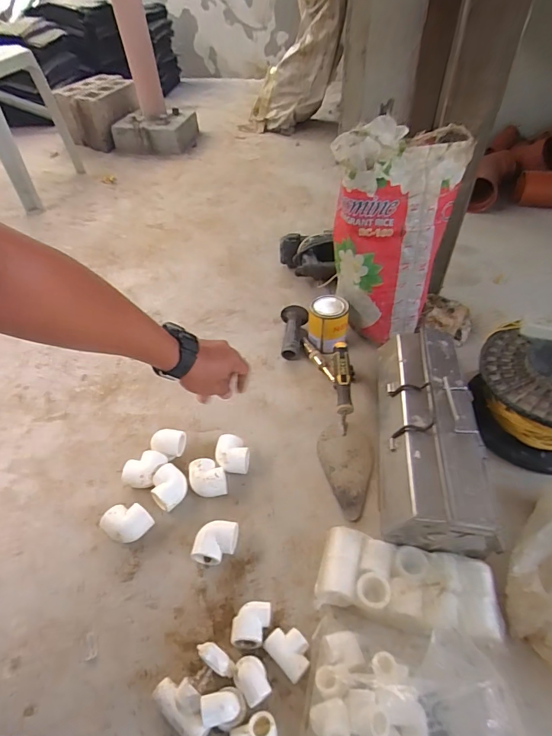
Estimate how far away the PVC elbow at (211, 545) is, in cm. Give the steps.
Endpoints: (193, 543), (237, 543)
Real size: about 6.4 cm
Size in the image = 237 - 193 = 44 px
Focal length: about 410 px
Depth = focal length * real size / size in the image = 410 * 6.4 / 44 = 59.6 cm
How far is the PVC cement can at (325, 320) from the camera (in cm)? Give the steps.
Endpoints: (327, 295), (327, 354)
Real size: about 13.0 cm
Size in the image = 354 - 295 = 59 px
Depth = focal length * real size / size in the image = 410 * 13.0 / 59 = 90.3 cm
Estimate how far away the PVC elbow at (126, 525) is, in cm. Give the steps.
Endpoints: (142, 506), (110, 538)
Real size: about 6.8 cm
Size in the image = sqrt((142 - 110)^2 + (538 - 506)^2) = 45 px
Depth = focal length * real size / size in the image = 410 * 6.8 / 45 = 62.0 cm
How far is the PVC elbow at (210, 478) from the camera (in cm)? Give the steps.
Endpoints: (207, 458), (207, 498)
Real size: about 6.5 cm
Size in the image = 498 - 458 = 40 px
Depth = focal length * real size / size in the image = 410 * 6.5 / 40 = 66.6 cm
